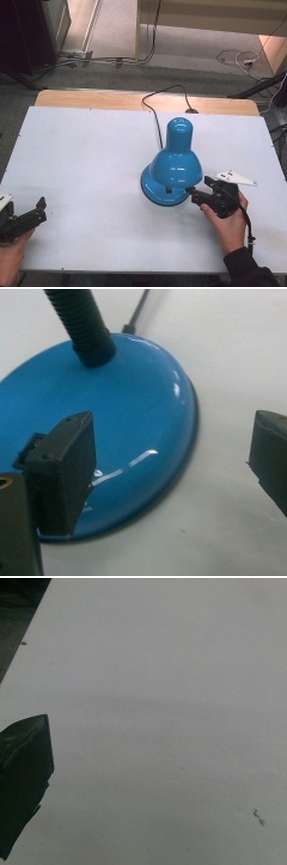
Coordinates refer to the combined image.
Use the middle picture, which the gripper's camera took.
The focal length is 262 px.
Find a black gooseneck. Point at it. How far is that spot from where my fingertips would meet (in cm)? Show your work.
Where the fingertips would meet: at (174, 446), depth ≈ 11.2 cm
Black gooseneck: at (80, 324), depth ≈ 14.2 cm
Forward = object depth - fingertip depth = 14.2 - 11.2 = 3.0 cm
Right of the fingertips ≈ -4.9 cm
Down from the fingertips ≈ -6.5 cm
Distance = √(forward² + right² + down²) = √(3.0² + (-4.9)² + (-6.5)²) = 8.7 cm
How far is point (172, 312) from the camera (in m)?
0.222
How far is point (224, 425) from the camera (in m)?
0.148
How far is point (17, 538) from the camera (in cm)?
5.0
